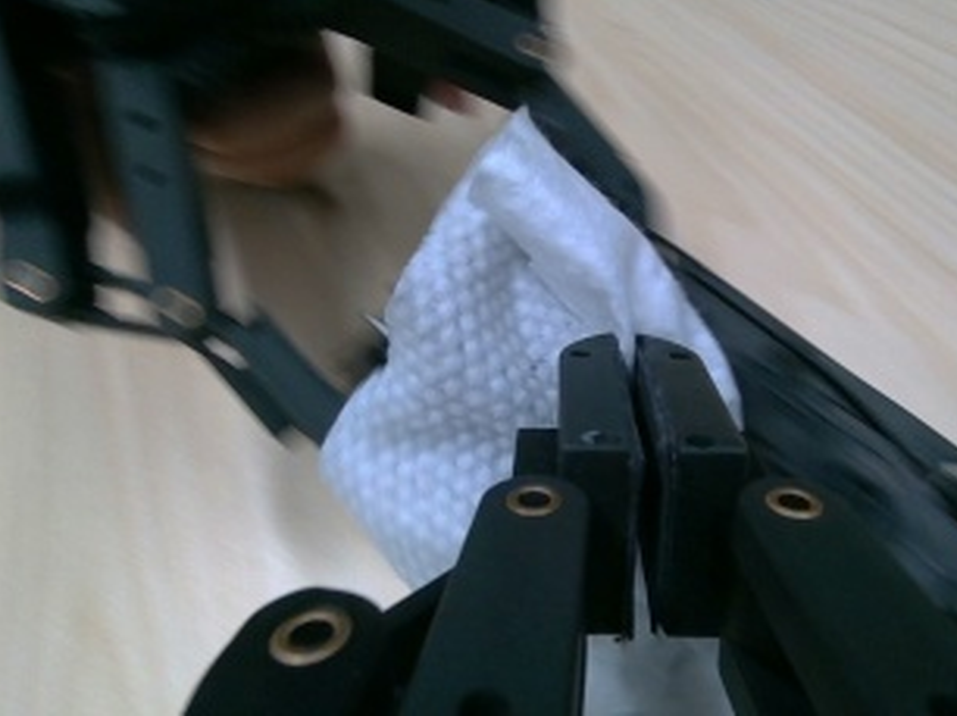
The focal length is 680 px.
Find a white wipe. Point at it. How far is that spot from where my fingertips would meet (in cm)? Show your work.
Where the fingertips would meet: at (609, 380), depth ≈ 11.2 cm
White wipe: at (536, 273), depth ≈ 10.4 cm
Forward = object depth − fingertip depth = 10.4 − 11.2 = -0.8 cm
Right of the fingertips ≈ -1.2 cm
Down from the fingertips ≈ -1.7 cm
Straight-line distance = √(forward² + right² + down²) = √((-0.8)² + (-1.2)² + (-1.7)²) = 2.2 cm
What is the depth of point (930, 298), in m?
0.173
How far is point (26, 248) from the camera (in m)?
0.110
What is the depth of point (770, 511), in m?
0.066
